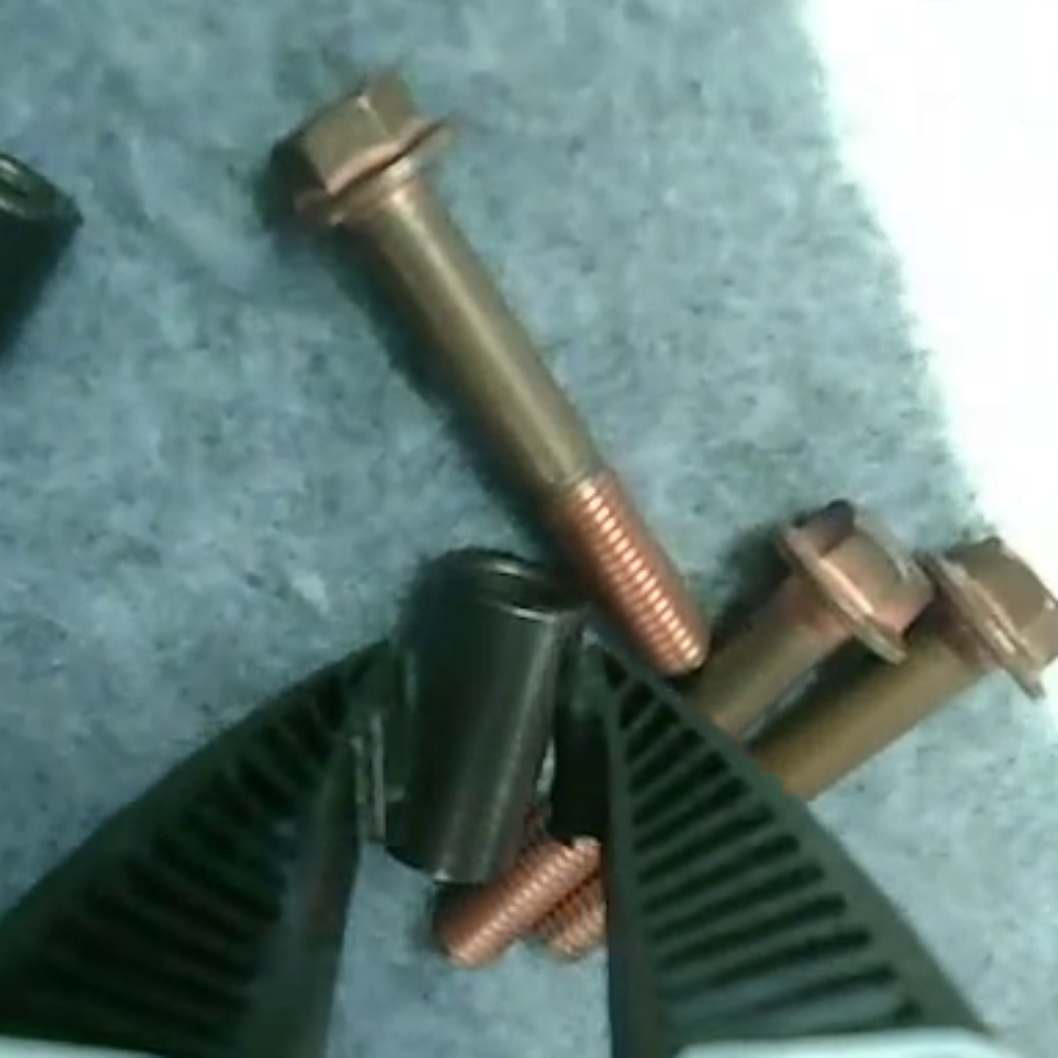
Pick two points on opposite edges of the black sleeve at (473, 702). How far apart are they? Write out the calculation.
True size ≈ 3.7 cm
Opposite edges: (427, 874), (513, 554)
Apparent size = √((513 - 427)² + (874 - 554)²) = 331 px
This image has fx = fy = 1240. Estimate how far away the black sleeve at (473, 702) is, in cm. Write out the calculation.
Distance = focal length × true size / apparent size = 1240 × 3.7 / 331 = 13.9 cm
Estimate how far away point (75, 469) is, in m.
0.139
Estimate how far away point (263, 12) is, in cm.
12.9
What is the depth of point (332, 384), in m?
0.139
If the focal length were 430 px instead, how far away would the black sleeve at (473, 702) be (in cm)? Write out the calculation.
Distance = focal length × true size / apparent size = 430 × 3.7 / 331 = 4.8 cm
